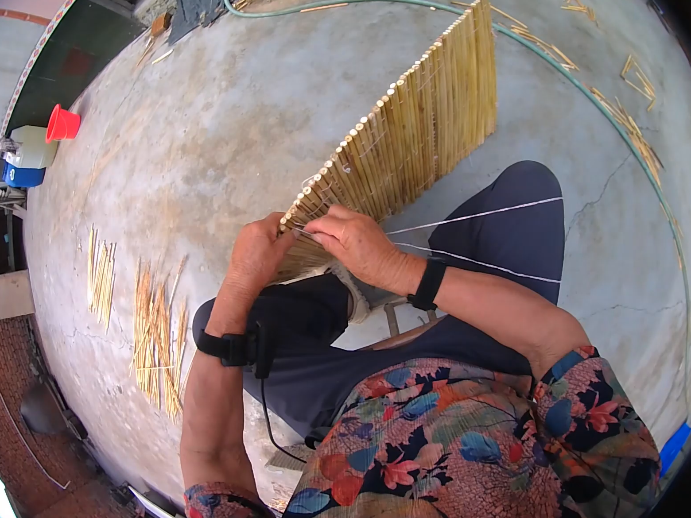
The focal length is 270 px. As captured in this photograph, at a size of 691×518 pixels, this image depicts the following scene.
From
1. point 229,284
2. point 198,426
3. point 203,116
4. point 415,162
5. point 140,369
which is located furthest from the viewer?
point 140,369

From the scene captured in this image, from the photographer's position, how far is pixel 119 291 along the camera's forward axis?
3.505 ft

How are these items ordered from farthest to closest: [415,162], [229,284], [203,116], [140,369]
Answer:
[140,369] → [203,116] → [415,162] → [229,284]

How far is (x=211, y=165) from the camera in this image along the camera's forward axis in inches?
31.63

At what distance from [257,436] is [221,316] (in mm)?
978

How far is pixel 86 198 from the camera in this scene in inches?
42.21

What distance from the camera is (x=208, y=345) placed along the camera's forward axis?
0.855ft

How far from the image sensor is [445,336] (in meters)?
0.37

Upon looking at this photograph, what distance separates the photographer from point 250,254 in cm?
29.7

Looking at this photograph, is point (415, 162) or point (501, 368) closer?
point (501, 368)

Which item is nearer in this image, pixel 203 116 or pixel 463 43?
pixel 463 43

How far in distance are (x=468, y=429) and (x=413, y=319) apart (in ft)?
1.69

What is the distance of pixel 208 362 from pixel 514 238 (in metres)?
0.38

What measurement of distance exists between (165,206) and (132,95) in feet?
2.33

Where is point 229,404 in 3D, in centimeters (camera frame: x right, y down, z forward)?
(-12.3, 16.0, 24.7)

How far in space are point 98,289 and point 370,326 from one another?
1618 mm

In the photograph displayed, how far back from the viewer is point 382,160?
0.41 metres

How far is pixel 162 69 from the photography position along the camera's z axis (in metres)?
0.80

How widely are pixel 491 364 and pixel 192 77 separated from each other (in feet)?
4.12

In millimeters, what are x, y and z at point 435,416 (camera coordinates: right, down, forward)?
(94, 158, 232)

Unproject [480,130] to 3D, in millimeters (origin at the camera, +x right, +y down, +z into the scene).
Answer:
(350, -319, 573)

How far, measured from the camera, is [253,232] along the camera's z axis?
1.002ft

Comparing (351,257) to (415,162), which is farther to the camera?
(415,162)
